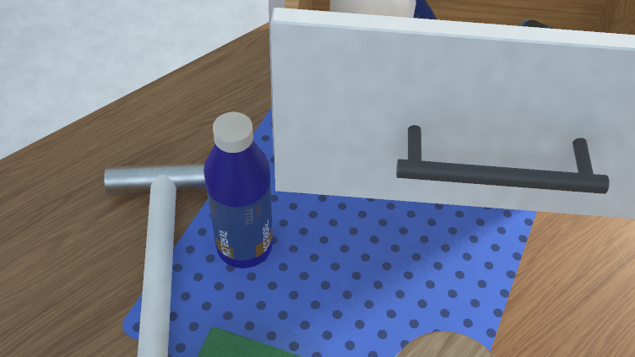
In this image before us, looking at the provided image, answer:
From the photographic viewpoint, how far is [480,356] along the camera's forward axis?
45.4cm

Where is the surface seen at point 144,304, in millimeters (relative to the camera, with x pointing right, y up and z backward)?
(-148, -108, -596)

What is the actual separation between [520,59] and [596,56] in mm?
38

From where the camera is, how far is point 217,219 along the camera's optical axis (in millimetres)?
590

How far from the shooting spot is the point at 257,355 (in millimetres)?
564

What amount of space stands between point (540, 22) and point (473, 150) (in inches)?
8.57

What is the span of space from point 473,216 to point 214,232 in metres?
0.257

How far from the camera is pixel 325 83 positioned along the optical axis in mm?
383

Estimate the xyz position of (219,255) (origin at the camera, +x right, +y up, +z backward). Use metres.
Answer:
(-0.092, -0.072, -0.652)

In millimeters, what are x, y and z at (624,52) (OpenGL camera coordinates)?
(156, 64, -349)

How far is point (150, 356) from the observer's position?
1.859ft

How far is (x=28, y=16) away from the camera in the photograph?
1869 mm

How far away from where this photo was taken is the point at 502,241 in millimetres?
672

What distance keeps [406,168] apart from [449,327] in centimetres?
27.9

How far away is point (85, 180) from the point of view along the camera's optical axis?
0.702m

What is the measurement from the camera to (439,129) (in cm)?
40.7
